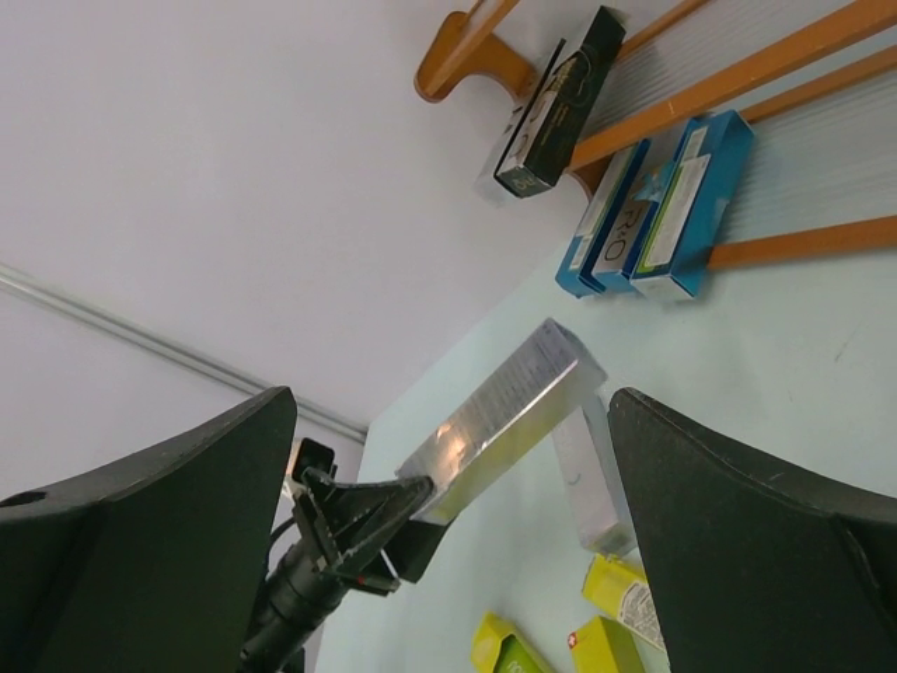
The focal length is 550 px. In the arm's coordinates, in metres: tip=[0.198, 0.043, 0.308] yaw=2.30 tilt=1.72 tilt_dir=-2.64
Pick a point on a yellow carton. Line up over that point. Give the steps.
Yellow carton: at (603, 645)
Where the gripper would land: right of the image
Offset right in the image ~ -0.188 m
Offset up in the image ~ 0.076 m
Image right, in the arm's axes = (cos(yaw), sin(yaw)) = (cos(2.30), sin(2.30)) = (-0.666, 0.746)
Image up, in the arm's axes = (-sin(yaw), cos(yaw)) = (-0.746, -0.666)
Move = offset right * image right + offset up * image up = -0.188 * (-0.666, 0.746) + 0.076 * (-0.746, -0.666) = (0.069, -0.191) m
Goal = tip + move = (0.198, 0.043) + (0.069, -0.191) = (0.267, -0.148) m
Distance to move = sqrt(0.069**2 + (-0.191)**2) = 0.203 m
Lined up already (within 0.02 m)? 0.203 >= 0.02, so no
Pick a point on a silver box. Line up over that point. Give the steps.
Silver box: at (550, 375)
Where the gripper would land: right of the image
Offset right in the image ~ -0.066 m
Offset up in the image ~ 0.160 m
Image right, in the arm's axes = (cos(yaw), sin(yaw)) = (cos(2.30), sin(2.30)) = (-0.666, 0.746)
Image up, in the arm's axes = (-sin(yaw), cos(yaw)) = (-0.746, -0.666)
Move = offset right * image right + offset up * image up = -0.066 * (-0.666, 0.746) + 0.160 * (-0.746, -0.666) = (-0.075, -0.156) m
Goal = tip + move = (0.198, 0.043) + (-0.075, -0.156) = (0.123, -0.113) m
Distance to move = sqrt((-0.075)**2 + (-0.156)**2) = 0.173 m
Lined up already (within 0.02 m)? 0.173 >= 0.02, so no
